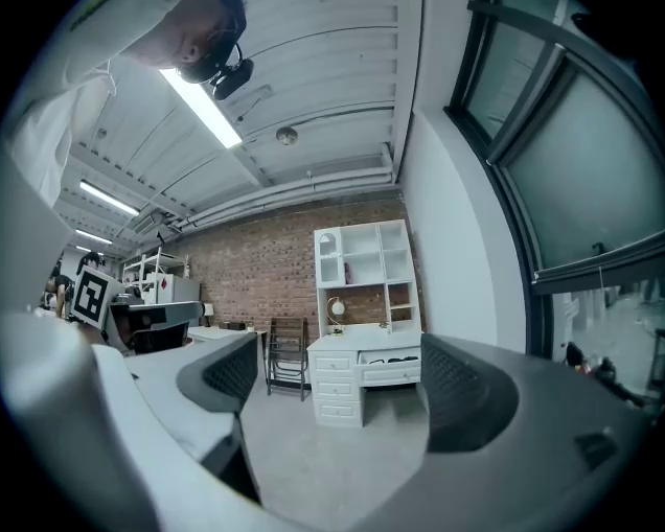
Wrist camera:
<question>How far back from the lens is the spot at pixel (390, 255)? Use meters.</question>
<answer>1.795 meters.</answer>
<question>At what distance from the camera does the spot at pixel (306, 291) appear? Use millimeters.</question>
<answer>2045 millimeters.</answer>
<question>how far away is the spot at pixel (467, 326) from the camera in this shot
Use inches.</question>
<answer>33.4 inches.</answer>
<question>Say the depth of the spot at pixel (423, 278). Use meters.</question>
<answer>1.674 meters.</answer>
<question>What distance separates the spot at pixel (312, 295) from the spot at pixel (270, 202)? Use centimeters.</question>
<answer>152.6 centimeters.</answer>
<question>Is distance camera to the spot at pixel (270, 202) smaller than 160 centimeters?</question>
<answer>No.</answer>
